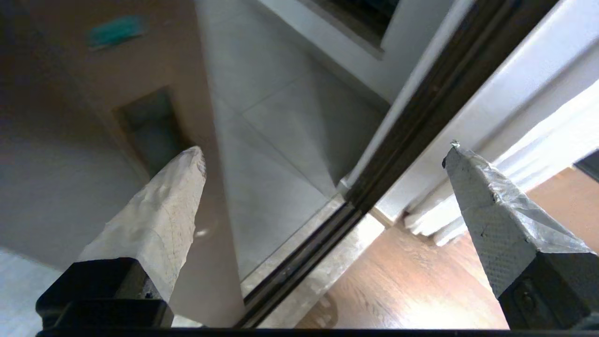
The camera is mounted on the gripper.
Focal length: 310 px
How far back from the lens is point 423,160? 88.2cm
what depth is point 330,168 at 136.5cm
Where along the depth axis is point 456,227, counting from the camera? 109.0cm
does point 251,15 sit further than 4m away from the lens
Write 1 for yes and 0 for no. 0
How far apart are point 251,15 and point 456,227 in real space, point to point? 153.0cm
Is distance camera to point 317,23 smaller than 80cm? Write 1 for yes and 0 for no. 0
